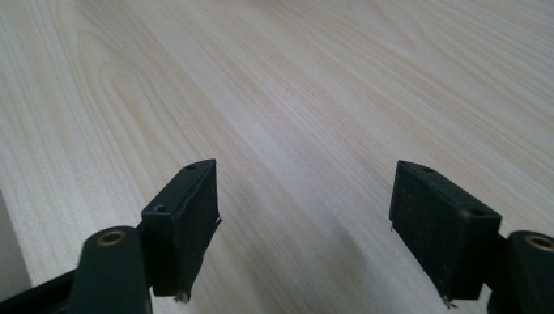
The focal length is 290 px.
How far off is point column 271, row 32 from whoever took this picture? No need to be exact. 19 cm
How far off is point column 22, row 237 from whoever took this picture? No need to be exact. 12 cm
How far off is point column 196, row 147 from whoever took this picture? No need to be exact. 15 cm
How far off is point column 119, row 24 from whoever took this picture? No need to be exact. 19 cm
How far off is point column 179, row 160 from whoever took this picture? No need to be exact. 14 cm
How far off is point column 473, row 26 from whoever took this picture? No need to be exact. 20 cm
